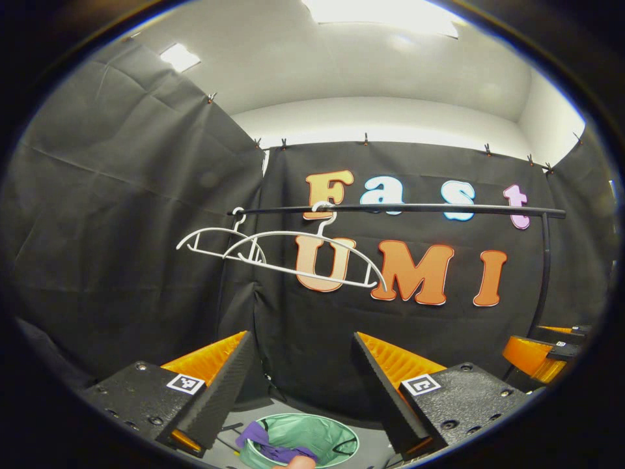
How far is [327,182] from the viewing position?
1116 millimetres

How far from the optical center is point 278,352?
1.104 m

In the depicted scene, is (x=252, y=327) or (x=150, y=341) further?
(x=252, y=327)

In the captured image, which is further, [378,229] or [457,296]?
[378,229]

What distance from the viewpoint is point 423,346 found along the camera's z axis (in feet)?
2.408

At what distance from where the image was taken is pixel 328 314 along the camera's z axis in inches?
41.82

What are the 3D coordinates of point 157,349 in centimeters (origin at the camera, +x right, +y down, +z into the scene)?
(-62.6, 53.2, 54.2)

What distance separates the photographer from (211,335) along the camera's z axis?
86.8 centimetres

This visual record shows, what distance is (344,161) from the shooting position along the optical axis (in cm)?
113.6

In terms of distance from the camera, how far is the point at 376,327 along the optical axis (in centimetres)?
90.6

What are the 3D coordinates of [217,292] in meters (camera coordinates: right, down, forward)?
(-0.490, 0.341, 0.954)

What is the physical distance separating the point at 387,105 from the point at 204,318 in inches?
107.20

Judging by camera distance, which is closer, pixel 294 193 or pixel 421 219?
pixel 421 219

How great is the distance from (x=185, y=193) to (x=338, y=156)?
2.861 feet

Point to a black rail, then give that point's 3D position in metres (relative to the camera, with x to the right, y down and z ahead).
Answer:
[398, 208], at (0.179, -0.063, 0.407)

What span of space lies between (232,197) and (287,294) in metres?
0.718

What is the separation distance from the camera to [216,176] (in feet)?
3.128

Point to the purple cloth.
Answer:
(262, 441)

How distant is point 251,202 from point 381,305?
3.348 ft
